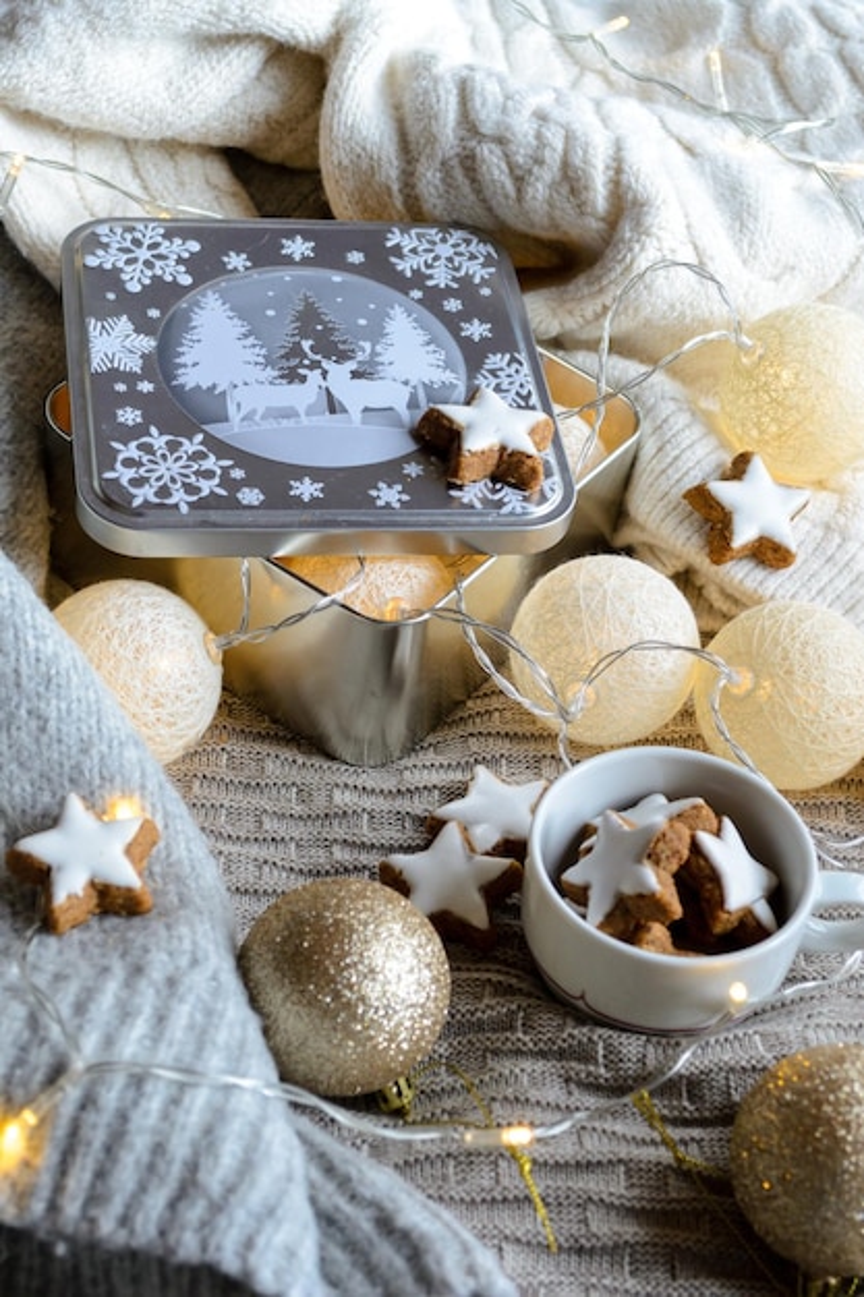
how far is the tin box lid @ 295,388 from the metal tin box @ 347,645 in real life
about 3.7 inches
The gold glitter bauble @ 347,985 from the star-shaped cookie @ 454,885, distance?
about 3.3 inches
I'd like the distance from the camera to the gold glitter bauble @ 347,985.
about 29.4 inches
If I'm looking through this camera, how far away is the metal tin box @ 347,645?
about 33.8 inches
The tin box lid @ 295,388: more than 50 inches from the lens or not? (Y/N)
N
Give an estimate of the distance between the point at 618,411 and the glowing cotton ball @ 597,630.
about 4.8 inches
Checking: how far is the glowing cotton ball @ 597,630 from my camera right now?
about 33.8 inches
